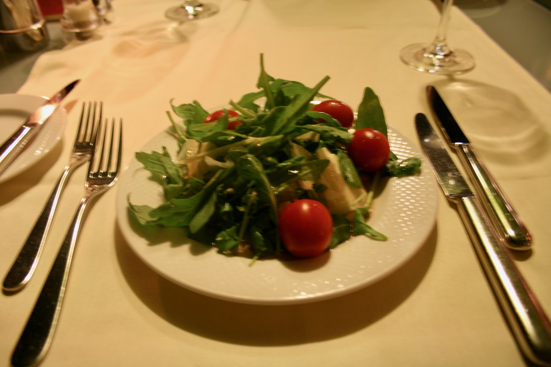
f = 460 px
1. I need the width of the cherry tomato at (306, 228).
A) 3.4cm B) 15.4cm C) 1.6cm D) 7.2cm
A
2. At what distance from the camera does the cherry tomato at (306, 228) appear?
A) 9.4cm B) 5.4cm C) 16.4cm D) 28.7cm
D
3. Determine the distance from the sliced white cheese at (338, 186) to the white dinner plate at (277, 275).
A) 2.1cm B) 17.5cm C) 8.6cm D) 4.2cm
C
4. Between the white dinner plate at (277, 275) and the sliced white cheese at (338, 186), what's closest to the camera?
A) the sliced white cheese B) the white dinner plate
B
